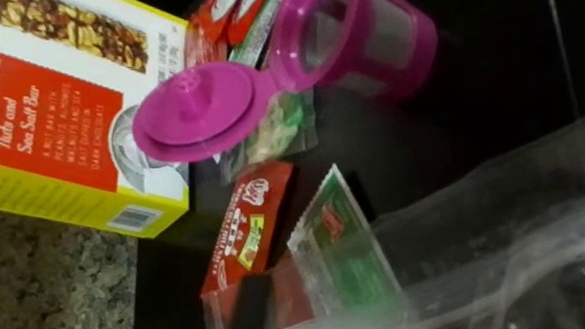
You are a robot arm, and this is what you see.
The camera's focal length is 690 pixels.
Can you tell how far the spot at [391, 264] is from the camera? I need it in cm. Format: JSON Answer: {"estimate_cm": 22.6}
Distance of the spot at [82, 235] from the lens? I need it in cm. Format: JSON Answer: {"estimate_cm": 50.3}
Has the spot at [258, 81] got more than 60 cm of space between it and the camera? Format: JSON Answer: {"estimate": false}
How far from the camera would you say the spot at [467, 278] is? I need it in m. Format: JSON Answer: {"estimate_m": 0.193}
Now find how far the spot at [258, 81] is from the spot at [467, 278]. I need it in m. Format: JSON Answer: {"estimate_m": 0.109}
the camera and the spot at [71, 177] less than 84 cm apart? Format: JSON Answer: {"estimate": true}
